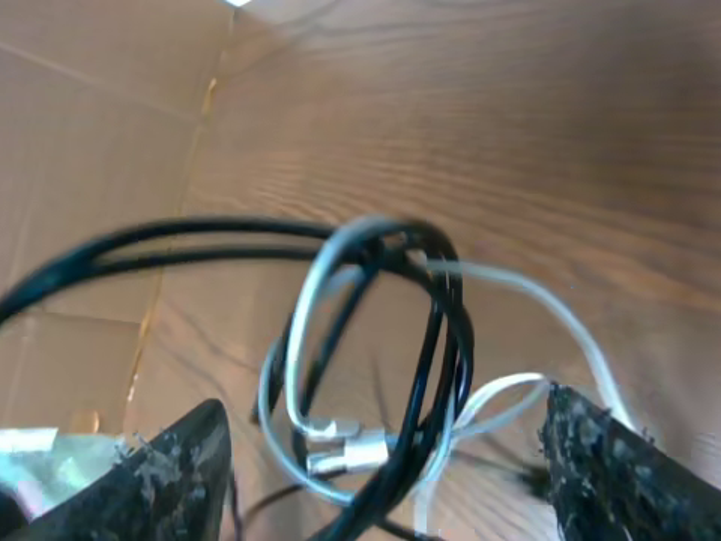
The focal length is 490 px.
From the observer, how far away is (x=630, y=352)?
26.2 centimetres

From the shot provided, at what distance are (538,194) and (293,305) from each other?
0.300m

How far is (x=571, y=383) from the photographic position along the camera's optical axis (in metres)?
0.284

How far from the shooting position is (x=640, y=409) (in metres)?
0.253

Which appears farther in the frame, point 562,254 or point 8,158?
point 8,158

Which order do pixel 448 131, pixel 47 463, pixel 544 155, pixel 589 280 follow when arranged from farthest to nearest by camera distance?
pixel 47 463
pixel 448 131
pixel 544 155
pixel 589 280

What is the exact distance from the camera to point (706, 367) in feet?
0.765

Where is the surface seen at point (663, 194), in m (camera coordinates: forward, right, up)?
(0.264, 0.168, 0.042)

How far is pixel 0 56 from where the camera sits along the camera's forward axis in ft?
2.341

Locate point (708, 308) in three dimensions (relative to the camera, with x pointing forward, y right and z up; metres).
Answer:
(0.237, 0.174, -0.019)

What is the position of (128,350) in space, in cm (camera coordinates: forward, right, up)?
(90.3, -42.5, -14.8)

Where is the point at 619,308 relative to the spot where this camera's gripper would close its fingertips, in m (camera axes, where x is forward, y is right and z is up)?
(0.176, 0.144, 0.013)

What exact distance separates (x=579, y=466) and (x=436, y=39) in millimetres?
432

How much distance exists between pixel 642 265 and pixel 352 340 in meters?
0.254

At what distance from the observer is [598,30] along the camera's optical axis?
314 millimetres

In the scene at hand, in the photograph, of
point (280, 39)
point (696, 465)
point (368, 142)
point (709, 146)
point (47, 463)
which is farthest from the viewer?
point (47, 463)

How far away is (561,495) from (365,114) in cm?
45.7

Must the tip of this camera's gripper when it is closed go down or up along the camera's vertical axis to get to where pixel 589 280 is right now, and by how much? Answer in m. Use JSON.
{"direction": "up", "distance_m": 0.029}

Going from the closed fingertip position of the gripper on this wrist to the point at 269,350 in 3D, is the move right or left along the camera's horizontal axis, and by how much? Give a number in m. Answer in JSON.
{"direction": "left", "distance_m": 0.104}

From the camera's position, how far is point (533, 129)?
0.339 m

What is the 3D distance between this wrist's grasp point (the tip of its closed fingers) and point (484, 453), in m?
0.253

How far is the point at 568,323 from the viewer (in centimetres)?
29.2

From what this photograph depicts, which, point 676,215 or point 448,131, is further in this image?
point 448,131

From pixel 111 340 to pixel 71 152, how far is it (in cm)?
32.9

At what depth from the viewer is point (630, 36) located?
29.6 centimetres

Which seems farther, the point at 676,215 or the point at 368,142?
the point at 368,142

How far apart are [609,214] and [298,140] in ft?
1.337
